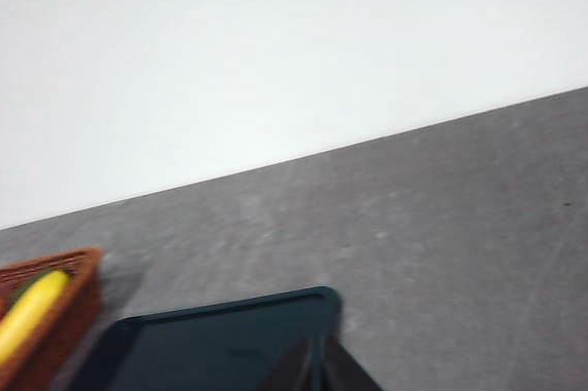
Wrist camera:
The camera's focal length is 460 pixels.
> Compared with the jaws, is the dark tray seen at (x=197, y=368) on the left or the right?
That's left.
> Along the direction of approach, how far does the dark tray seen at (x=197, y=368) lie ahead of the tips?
Approximately 0.246 metres.
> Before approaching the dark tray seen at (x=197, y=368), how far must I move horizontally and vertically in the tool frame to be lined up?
Move 0.105 metres left and 0.191 metres down.
